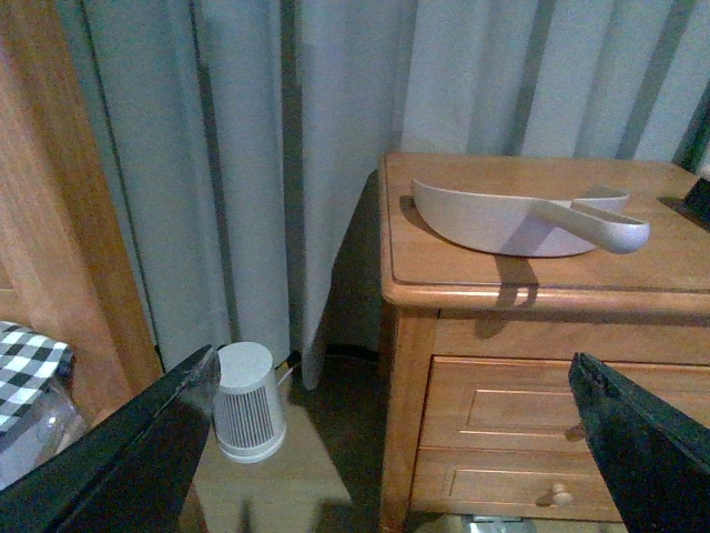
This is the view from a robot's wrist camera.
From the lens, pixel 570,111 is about 67.9 centimeters away.
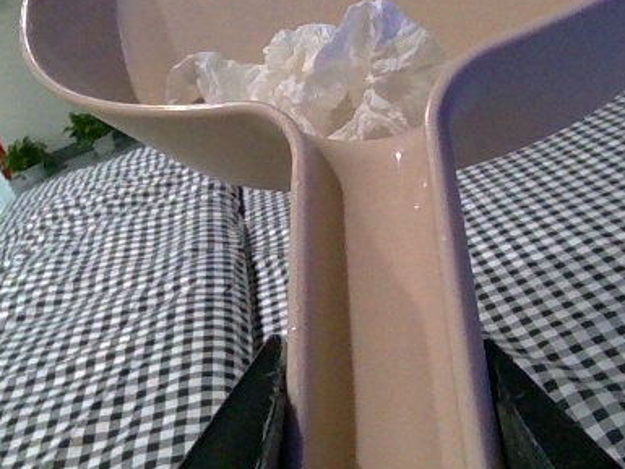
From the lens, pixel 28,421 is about 62.5 centimeters away.
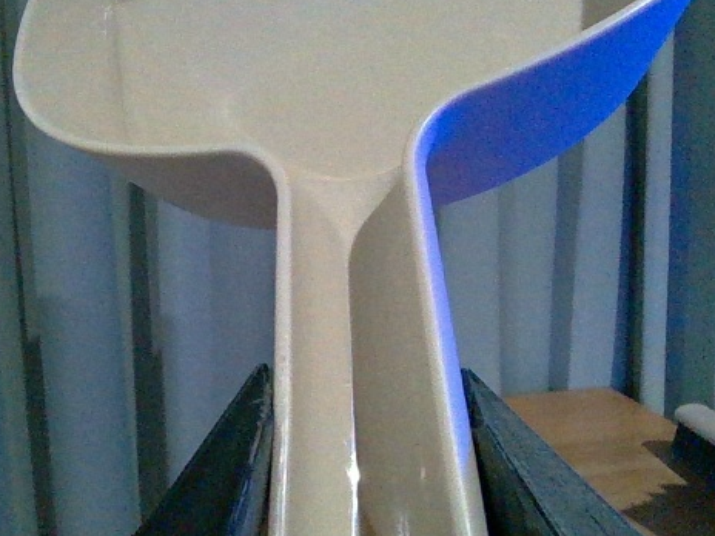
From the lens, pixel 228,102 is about 21.9 centimeters away.
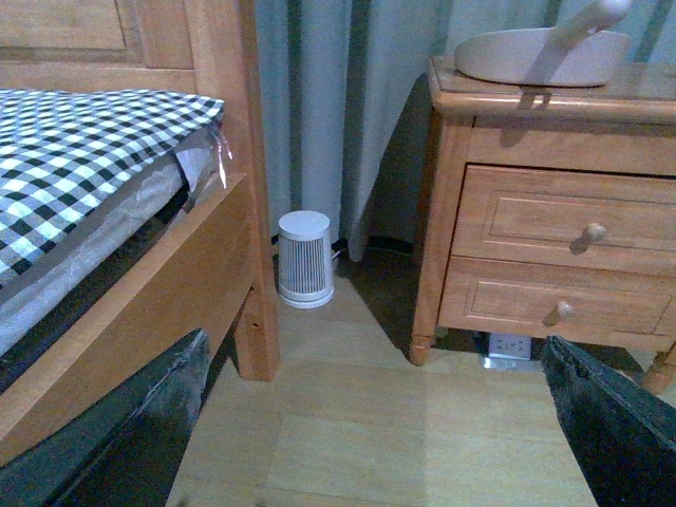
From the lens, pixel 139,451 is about 7.3 centimeters away.
